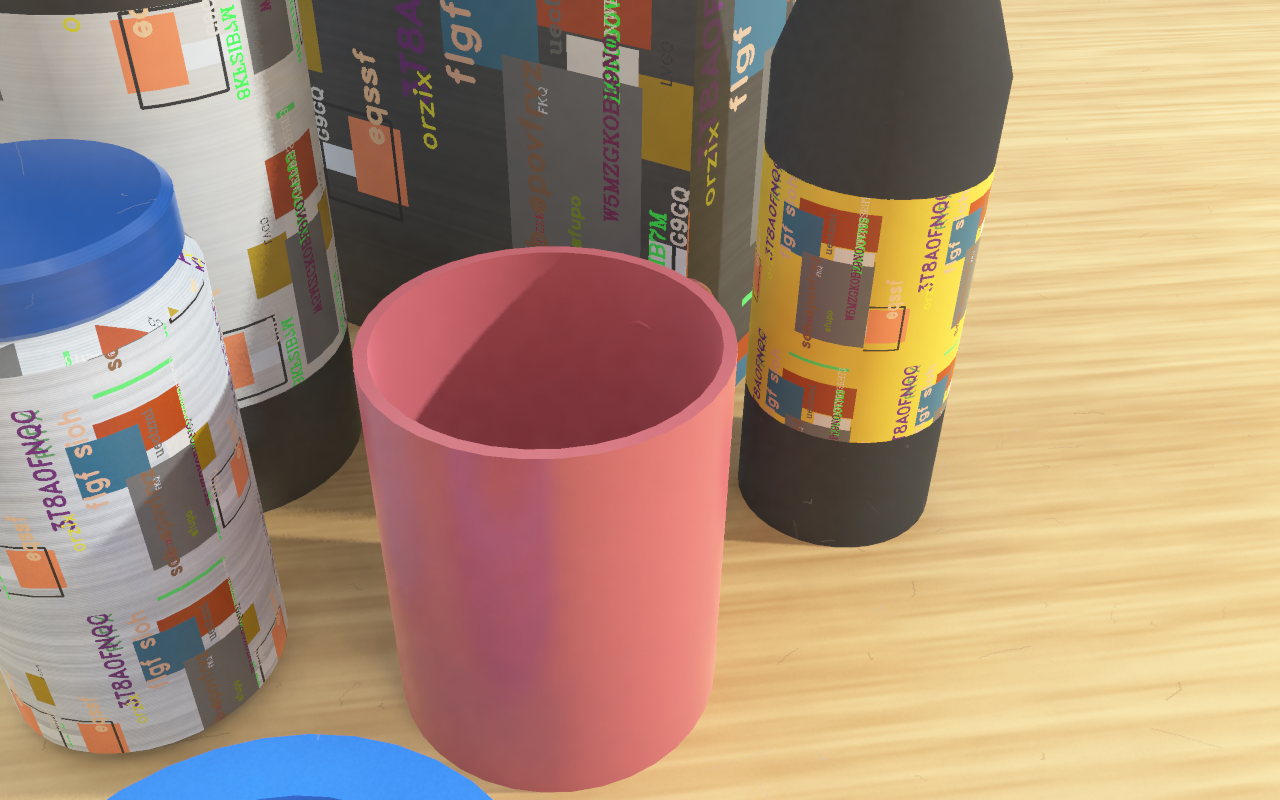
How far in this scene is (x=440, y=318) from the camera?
288mm

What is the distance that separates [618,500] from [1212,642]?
192 millimetres

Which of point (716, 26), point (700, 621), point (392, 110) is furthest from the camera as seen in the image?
point (392, 110)

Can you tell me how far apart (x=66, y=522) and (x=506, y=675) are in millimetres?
97

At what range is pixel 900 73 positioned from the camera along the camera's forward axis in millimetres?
274

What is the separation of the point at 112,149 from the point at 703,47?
150 millimetres

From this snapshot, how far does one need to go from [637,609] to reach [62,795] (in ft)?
0.487

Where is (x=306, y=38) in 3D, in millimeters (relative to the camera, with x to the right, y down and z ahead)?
(-109, -118, 388)

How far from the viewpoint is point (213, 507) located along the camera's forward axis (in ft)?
0.881

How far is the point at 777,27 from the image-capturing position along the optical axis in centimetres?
35.6

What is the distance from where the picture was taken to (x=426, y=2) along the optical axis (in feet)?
1.163

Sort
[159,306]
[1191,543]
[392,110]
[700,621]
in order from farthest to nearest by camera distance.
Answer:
[392,110]
[1191,543]
[700,621]
[159,306]

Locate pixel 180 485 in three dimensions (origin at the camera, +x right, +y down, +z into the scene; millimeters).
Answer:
(-99, 18, 257)

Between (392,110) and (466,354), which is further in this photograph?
(392,110)

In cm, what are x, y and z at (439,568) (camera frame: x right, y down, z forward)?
(-4.2, 3.6, 25.1)

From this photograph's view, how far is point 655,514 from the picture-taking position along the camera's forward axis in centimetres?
24.4

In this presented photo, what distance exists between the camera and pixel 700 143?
0.336 meters

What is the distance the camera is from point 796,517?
35.5 centimetres

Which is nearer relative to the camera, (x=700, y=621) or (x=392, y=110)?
(x=700, y=621)

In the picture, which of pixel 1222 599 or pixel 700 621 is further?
pixel 1222 599

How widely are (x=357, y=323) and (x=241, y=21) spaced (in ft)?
0.561

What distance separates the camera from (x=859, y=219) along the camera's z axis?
0.294m
